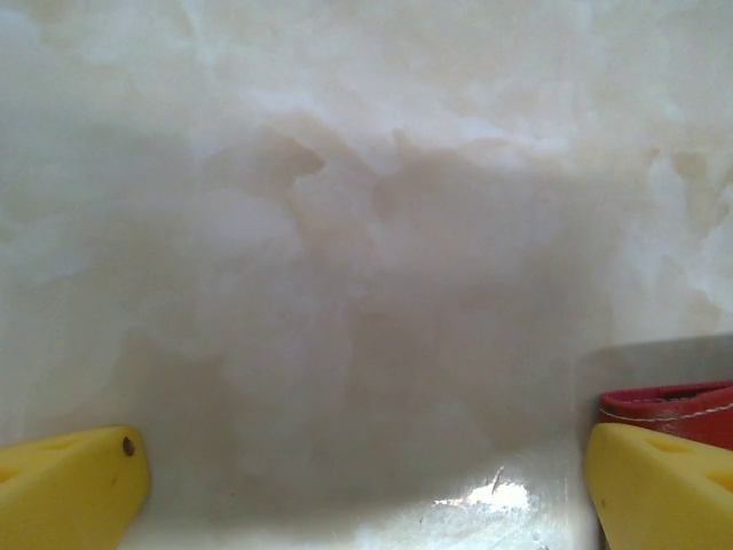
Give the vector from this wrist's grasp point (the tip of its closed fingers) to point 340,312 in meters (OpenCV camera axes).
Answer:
(-0.005, -0.027, 0.004)

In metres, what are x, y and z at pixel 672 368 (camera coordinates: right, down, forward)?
(0.079, 0.023, 0.113)

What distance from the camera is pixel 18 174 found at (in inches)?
3.36

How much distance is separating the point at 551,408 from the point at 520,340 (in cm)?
1.9

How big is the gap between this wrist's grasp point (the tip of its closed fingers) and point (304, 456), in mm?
14

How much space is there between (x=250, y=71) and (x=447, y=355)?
0.074m

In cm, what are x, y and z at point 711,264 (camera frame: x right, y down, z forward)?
(8.9, -0.4, 11.2)

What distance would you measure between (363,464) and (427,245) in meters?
0.051

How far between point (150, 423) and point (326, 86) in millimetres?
79

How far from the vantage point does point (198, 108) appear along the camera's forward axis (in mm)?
90

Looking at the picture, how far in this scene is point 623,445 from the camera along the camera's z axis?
82 mm

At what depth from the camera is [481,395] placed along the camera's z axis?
4.10 inches

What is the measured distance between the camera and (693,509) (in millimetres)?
66

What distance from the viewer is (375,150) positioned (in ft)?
0.316

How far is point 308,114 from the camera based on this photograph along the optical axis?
0.094m

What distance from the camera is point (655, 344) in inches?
4.38

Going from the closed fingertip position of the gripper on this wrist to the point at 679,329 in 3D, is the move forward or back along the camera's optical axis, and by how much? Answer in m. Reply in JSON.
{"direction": "forward", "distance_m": 0.018}

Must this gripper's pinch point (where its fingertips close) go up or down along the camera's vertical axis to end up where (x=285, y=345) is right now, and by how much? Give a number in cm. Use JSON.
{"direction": "up", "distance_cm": 2.0}

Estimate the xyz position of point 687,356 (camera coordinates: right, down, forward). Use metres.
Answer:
(0.083, 0.020, 0.113)

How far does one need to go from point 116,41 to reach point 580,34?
100mm

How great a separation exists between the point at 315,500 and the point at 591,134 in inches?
4.12

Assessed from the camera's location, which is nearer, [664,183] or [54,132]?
[54,132]

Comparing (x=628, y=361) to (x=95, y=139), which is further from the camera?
(x=628, y=361)

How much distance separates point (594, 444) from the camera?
0.092 m
